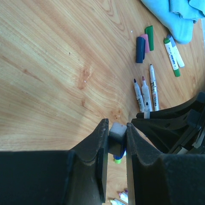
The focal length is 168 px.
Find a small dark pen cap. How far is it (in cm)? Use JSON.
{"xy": [140, 50], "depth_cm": 27.3}
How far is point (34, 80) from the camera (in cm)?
15.6
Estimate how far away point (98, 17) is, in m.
0.204
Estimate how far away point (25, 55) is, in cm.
14.7
